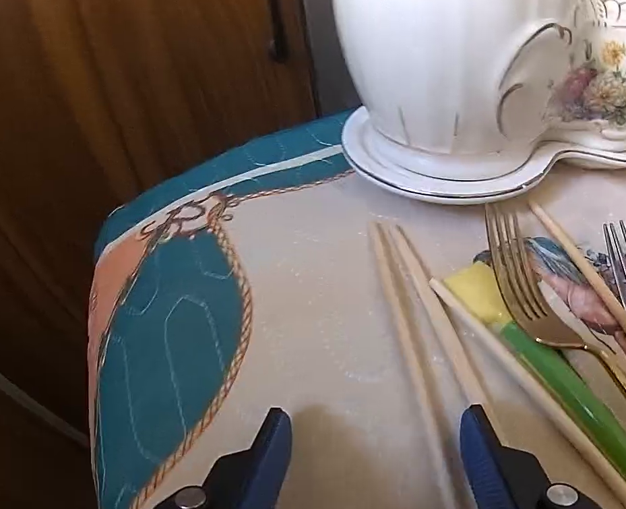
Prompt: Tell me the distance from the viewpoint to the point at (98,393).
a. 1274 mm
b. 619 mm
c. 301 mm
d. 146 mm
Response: d

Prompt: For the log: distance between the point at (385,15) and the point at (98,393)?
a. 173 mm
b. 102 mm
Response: a

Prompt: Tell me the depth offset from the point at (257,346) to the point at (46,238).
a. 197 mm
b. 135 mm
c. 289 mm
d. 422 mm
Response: a

